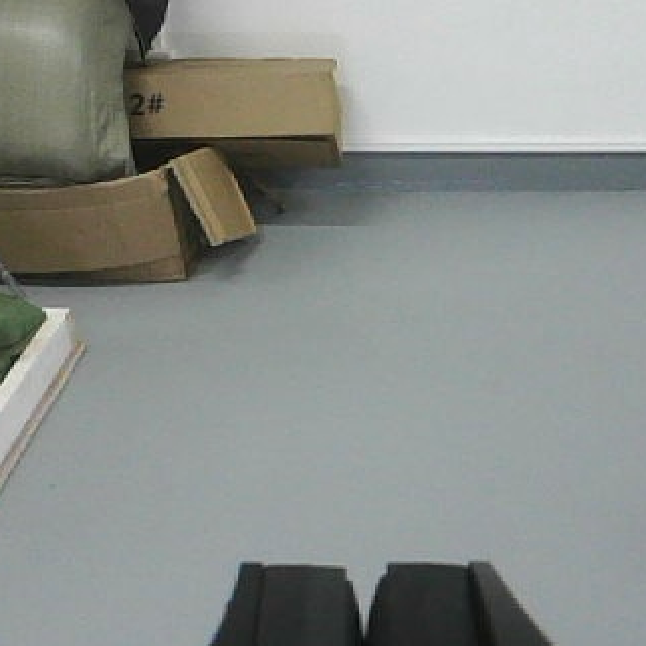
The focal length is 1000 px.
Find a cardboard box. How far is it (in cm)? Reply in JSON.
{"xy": [269, 112], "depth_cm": 230.9}
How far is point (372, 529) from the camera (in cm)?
151.0
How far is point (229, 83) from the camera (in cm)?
232.5
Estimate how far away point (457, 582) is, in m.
0.14
